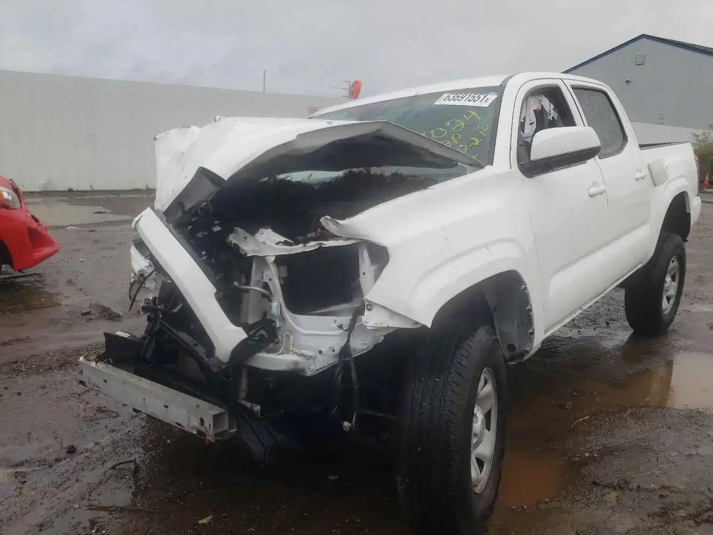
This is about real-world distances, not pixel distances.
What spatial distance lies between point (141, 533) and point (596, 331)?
418cm

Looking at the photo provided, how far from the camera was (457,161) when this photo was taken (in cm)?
299

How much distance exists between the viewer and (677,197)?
538 centimetres

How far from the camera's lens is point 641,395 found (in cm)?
426

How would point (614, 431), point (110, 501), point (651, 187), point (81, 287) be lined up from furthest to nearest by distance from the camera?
point (81, 287)
point (651, 187)
point (614, 431)
point (110, 501)

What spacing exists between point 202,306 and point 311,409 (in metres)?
0.60

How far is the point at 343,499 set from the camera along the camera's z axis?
3016 mm

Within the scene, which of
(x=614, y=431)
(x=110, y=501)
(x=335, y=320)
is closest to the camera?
(x=335, y=320)

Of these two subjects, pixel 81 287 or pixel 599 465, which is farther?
pixel 81 287

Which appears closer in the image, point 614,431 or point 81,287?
point 614,431

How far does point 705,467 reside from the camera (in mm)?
3332

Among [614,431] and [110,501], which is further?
[614,431]

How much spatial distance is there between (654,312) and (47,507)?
4.39 meters

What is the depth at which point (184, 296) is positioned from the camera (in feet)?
8.20

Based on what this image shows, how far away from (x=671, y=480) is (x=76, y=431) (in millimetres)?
3080

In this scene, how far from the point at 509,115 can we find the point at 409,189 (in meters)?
0.88

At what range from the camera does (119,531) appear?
274 cm

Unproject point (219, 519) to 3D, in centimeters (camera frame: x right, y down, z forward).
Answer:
(-59, 108, 284)

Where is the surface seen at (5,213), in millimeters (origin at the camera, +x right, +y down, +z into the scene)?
(-3225, -495, 6156)

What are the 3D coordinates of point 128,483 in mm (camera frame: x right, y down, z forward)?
(-1070, 1014, 3112)

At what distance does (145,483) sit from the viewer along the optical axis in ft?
10.2

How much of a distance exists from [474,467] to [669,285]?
3426mm

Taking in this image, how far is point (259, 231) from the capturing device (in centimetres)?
265
